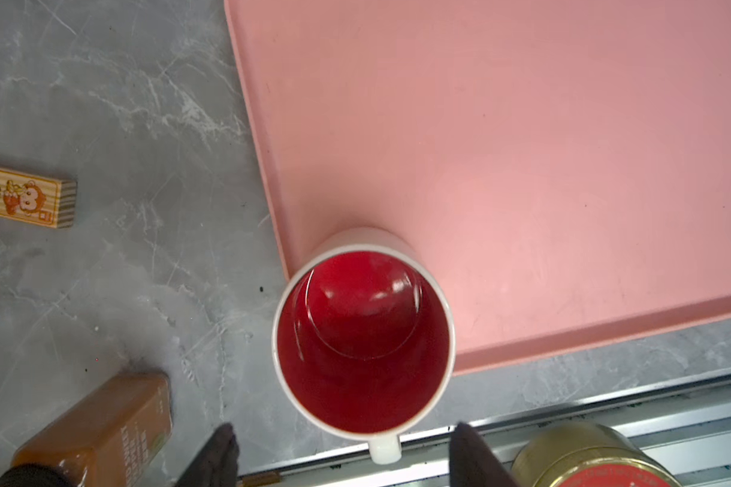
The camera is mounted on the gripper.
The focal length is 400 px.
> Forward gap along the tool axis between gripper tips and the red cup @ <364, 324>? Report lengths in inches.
About 5.5 in, forward only.
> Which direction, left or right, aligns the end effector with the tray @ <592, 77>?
The tray @ <592, 77>? right.
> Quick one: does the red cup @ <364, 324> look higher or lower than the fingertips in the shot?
The red cup @ <364, 324> is higher in the shot.
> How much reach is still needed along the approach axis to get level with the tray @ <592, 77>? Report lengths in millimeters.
Close to 193 mm.
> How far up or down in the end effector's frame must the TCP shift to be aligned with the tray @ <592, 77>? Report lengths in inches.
Shift 2.0 in up.
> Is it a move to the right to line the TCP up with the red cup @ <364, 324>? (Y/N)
Y
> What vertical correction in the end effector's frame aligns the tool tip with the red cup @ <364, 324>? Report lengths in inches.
Go 3.3 in down.
